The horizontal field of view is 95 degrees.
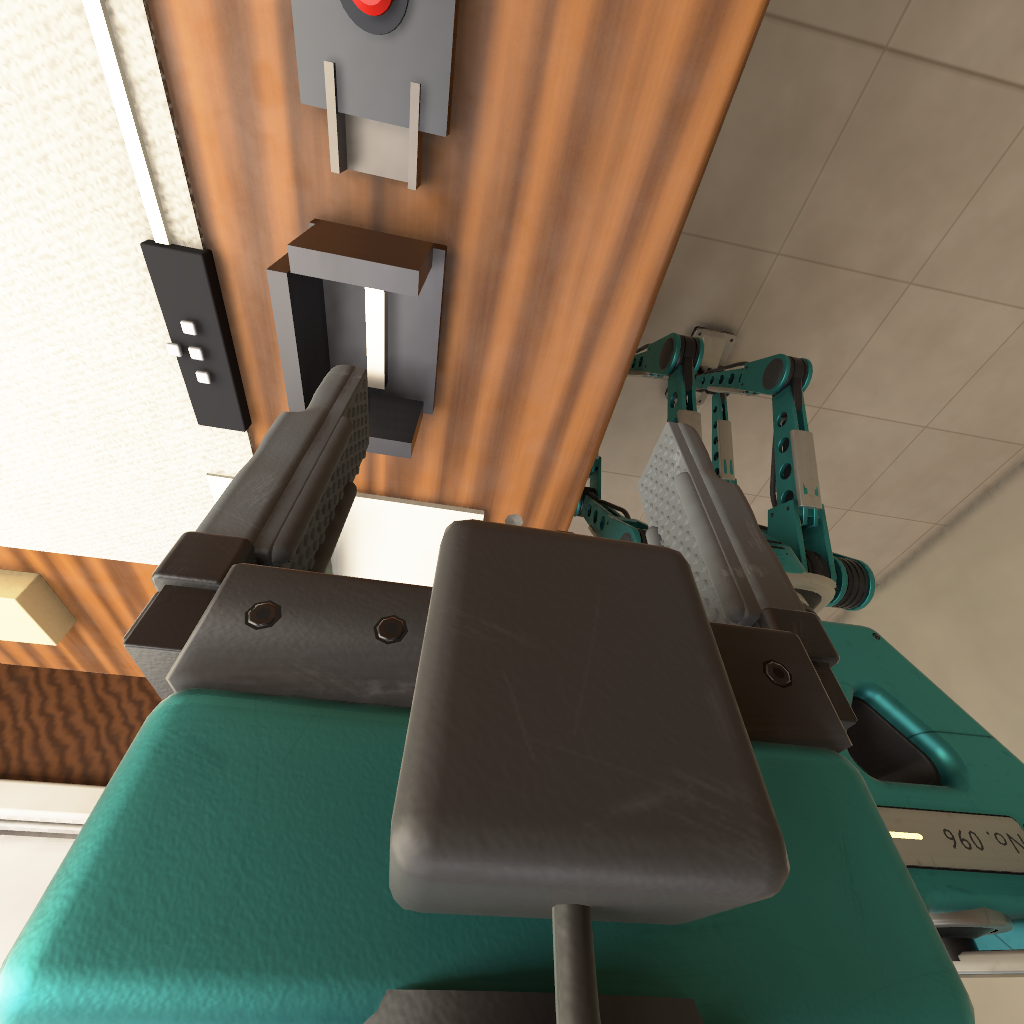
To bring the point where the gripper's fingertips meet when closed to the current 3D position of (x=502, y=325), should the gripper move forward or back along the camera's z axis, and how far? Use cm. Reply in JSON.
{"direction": "forward", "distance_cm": 29.1}

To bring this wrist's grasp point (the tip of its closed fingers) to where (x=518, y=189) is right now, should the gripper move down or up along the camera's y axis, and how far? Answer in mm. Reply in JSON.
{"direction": "up", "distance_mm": 230}

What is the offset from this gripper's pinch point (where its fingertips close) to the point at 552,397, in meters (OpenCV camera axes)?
(0.042, -0.095, 0.343)

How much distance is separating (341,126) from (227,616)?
406mm

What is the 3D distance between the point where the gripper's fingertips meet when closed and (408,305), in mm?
323

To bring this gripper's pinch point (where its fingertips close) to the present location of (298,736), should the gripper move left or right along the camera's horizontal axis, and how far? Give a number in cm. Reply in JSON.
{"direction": "left", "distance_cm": 2.6}

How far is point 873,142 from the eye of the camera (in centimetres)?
95.9

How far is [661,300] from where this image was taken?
1.18 metres

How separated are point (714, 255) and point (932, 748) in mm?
1057

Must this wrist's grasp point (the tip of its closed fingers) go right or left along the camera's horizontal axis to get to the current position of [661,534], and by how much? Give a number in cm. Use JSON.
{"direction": "right", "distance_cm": 4.5}

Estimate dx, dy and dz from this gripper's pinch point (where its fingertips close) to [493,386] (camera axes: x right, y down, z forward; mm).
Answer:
(-20, -105, 335)

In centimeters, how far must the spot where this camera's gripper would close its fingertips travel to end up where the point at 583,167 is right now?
32.1

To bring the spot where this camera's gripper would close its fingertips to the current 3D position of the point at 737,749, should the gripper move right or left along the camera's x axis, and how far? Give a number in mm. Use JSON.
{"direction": "right", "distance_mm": 19}

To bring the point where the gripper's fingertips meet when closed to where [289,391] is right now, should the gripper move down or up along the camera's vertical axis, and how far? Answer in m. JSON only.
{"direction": "up", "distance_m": 0.076}

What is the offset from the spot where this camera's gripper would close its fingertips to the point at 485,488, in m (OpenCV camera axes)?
(-0.034, -0.003, 0.432)

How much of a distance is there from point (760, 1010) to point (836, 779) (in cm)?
2.9

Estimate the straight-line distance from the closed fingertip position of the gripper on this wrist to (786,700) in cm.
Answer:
10.9

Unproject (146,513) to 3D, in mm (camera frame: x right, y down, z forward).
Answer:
(-483, 2, 619)

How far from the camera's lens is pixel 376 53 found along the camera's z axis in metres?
0.30

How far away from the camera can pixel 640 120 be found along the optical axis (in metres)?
0.34
